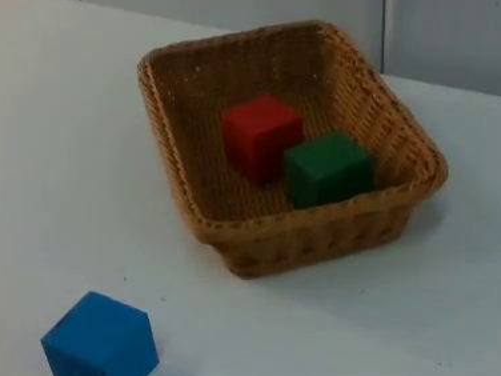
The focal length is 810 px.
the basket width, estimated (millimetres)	194
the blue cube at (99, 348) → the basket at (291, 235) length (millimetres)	154
